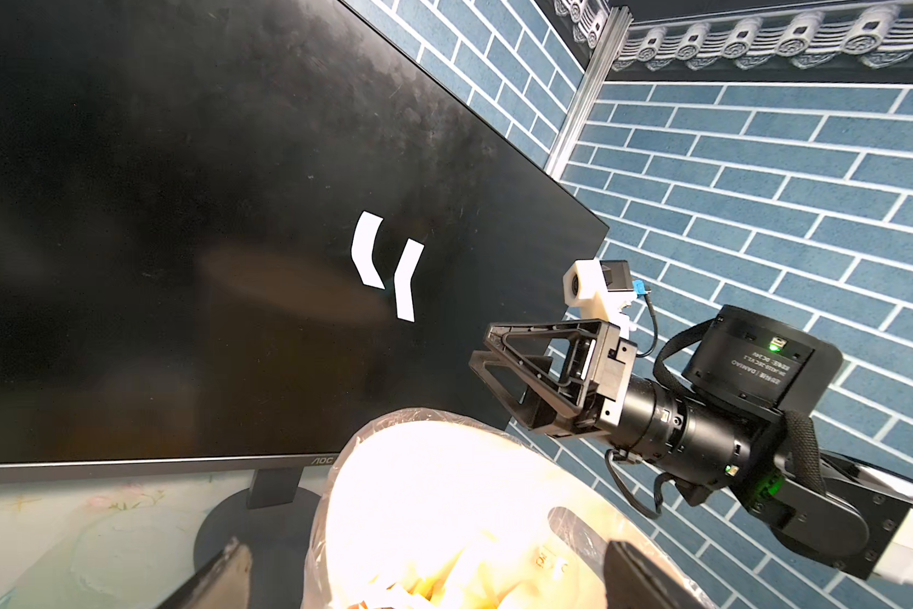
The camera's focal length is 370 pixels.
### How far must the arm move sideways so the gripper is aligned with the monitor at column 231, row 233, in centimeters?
left 13.9

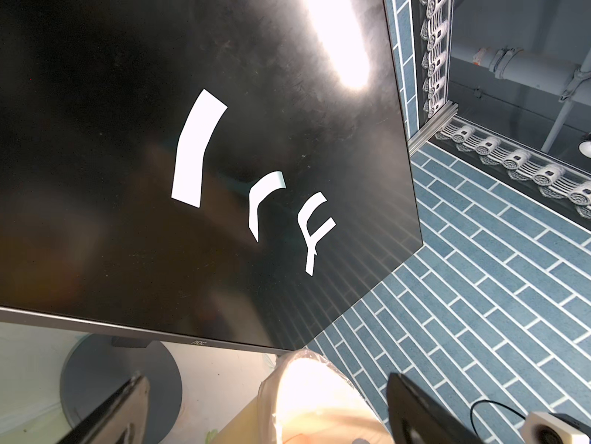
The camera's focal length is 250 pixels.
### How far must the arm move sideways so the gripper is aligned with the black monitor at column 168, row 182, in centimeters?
left 7.5

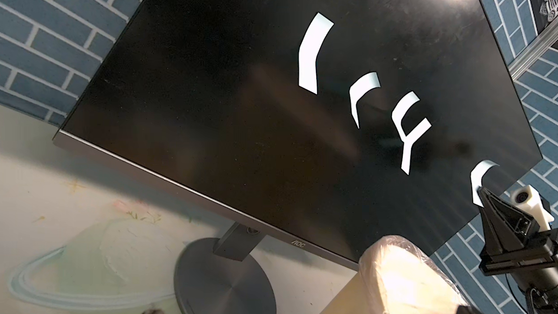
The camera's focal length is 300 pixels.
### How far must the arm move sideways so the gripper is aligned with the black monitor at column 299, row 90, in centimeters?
left 1.0

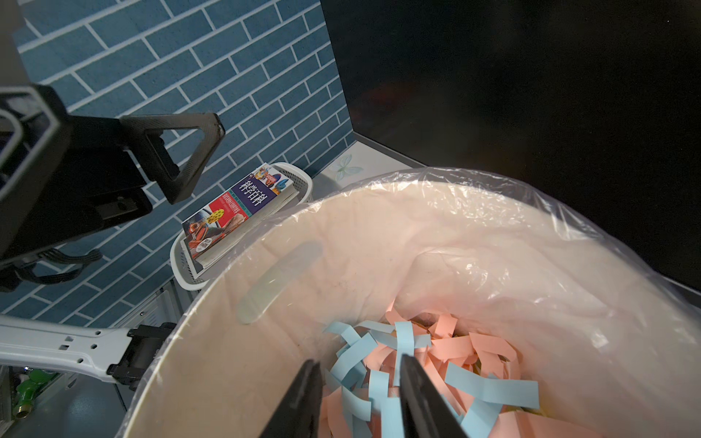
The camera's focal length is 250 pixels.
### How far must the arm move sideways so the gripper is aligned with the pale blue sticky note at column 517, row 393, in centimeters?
right 13.5

